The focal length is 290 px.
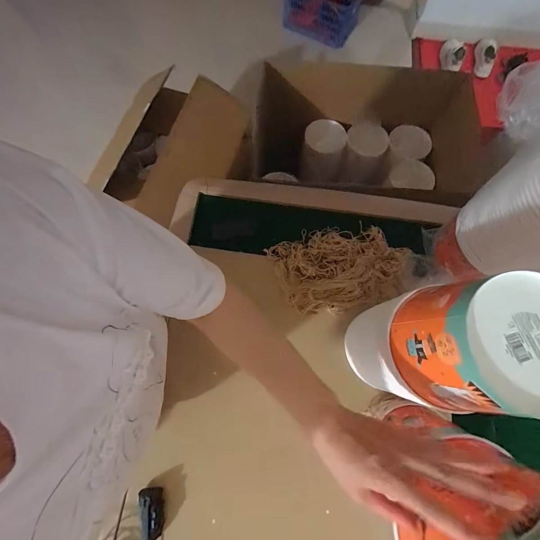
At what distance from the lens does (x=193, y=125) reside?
1277 mm

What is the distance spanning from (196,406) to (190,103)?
1161 millimetres

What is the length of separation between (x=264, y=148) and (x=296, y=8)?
138.6 cm

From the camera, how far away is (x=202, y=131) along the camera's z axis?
1.29m

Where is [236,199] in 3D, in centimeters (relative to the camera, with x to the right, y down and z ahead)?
(-8.4, -17.7, 71.8)

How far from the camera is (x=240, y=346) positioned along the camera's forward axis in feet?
1.20

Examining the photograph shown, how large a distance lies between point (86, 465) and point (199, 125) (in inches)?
51.17

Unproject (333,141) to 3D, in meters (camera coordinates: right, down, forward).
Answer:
(0.249, -0.501, 1.122)

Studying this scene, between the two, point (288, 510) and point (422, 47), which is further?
point (422, 47)

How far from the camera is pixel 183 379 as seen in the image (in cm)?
59.9

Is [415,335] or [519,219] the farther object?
[519,219]

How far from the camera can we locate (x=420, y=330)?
319mm

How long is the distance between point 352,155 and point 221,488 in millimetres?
1130

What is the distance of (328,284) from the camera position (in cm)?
60.1

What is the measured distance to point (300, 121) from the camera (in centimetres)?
116.2

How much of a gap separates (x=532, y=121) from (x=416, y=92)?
2.565ft

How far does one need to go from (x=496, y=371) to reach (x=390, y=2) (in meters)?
2.54

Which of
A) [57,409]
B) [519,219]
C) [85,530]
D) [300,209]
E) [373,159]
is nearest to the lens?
[57,409]

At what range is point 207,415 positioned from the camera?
0.58 m

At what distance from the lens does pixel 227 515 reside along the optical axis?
0.53 m

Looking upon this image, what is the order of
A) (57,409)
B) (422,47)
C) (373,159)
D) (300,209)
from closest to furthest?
(57,409) < (300,209) < (373,159) < (422,47)

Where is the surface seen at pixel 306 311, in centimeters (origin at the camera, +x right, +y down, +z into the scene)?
(7.7, 8.9, 61.3)

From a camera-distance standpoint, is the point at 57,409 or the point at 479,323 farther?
the point at 479,323
